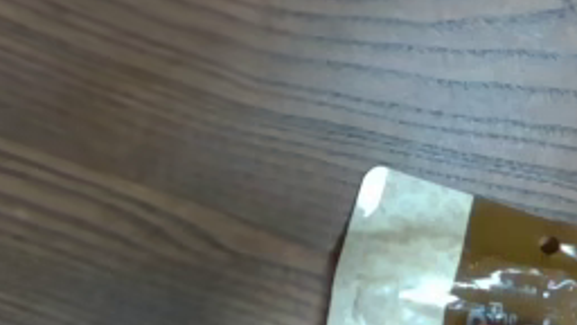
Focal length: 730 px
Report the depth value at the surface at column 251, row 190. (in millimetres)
Around 280 millimetres.
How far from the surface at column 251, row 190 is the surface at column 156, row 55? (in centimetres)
~5.9 centimetres
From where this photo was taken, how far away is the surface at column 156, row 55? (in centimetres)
About 27.6 centimetres from the camera.
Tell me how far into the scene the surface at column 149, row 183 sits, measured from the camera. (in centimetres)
Roughly 28.0 centimetres.
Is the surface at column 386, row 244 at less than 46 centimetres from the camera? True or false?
true
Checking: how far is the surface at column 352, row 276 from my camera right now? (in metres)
Its depth is about 0.273 metres.
